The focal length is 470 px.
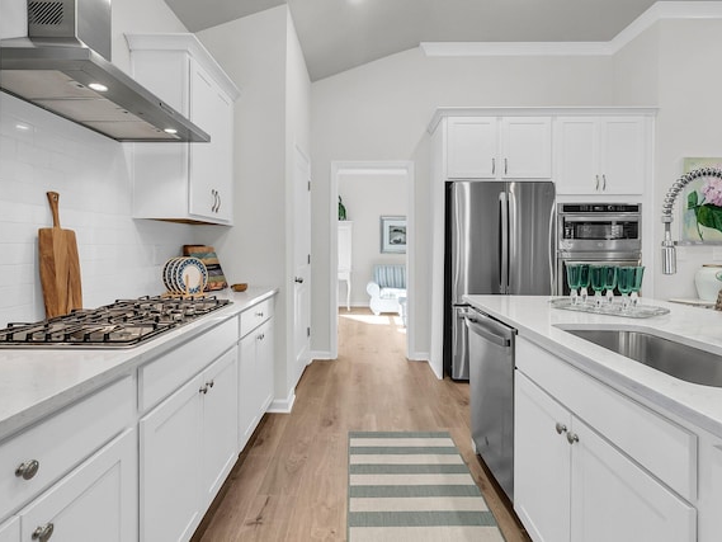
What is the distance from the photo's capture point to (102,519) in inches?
45.2

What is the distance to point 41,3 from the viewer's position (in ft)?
4.90

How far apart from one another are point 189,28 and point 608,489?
3553mm

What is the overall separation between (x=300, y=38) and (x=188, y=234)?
6.40 feet

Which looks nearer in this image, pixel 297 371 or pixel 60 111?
pixel 60 111

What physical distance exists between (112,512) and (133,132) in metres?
1.70

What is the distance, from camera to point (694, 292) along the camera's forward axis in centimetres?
410

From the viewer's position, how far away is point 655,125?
4104 mm

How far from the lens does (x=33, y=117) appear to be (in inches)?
69.9

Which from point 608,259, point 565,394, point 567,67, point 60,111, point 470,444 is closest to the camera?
point 565,394

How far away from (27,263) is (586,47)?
520 centimetres

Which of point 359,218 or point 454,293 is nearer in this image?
point 454,293

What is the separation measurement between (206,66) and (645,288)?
12.8ft

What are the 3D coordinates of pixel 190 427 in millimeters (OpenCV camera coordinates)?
(-625, 573, 1722)

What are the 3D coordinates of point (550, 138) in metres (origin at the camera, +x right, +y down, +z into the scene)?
(1.67, -1.17, 4.18)

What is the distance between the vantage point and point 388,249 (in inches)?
354

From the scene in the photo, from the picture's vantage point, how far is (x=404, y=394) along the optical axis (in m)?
3.84

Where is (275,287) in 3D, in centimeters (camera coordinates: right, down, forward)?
(-61, 12, 335)

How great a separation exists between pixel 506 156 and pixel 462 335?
64.7 inches

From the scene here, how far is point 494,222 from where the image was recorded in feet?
13.4

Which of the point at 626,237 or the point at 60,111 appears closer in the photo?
the point at 60,111

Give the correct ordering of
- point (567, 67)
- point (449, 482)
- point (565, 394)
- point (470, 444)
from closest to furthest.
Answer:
point (565, 394) < point (449, 482) < point (470, 444) < point (567, 67)

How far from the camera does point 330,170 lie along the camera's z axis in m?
4.92
